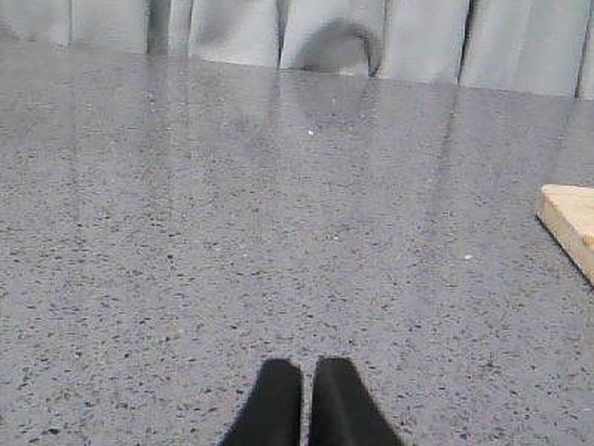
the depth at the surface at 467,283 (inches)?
13.3
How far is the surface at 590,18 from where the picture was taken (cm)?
71.1
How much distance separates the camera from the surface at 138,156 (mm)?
450
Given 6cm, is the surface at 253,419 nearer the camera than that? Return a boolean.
false
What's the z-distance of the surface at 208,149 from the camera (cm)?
47.9
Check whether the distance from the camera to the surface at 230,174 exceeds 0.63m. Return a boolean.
false
